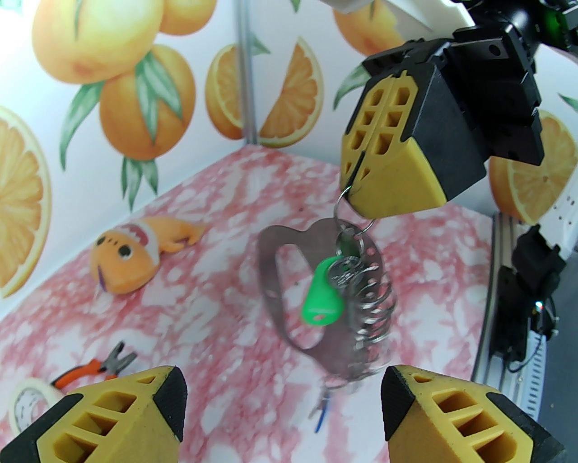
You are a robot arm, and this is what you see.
Turn the image upside down: which of the green key located at 322,296 or the blue key located at 323,409 would now appear higher? The blue key
Discarding the one that sits higher in the picture, which of the green key located at 322,296 or the blue key located at 323,409 is kept? The blue key
